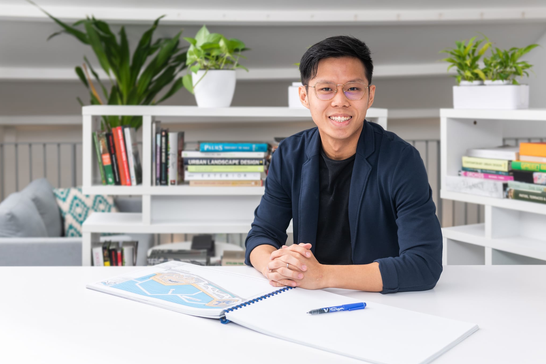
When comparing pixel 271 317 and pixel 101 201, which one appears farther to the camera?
pixel 101 201

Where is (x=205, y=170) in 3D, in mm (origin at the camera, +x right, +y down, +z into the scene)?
(-301, -53, 2371)

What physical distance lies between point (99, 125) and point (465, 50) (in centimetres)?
181

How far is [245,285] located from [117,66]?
270cm

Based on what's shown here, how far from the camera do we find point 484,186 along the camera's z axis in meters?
2.25

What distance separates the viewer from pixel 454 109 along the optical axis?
234cm

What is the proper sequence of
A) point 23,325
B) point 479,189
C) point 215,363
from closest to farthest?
point 215,363 < point 23,325 < point 479,189

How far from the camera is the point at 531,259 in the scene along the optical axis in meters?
2.22

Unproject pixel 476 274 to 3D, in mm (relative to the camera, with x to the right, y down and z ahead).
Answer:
(469, 213, 1225)

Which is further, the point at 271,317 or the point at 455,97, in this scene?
the point at 455,97

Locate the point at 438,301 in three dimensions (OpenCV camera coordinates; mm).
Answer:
(327, 237, 1055)

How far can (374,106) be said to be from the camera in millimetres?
4418

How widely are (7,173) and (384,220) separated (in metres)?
4.37

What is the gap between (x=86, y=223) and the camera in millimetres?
2406

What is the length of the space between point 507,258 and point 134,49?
9.31 feet

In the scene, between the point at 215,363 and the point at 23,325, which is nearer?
the point at 215,363

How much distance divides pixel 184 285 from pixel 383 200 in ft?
1.85

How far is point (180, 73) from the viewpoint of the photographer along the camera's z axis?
4.01m

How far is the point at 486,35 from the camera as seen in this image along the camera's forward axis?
3.90m

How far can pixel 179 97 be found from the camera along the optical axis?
429 centimetres

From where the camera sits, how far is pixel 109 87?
4.38m

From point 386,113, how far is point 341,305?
158 centimetres

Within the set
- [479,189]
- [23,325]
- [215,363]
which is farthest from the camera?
[479,189]
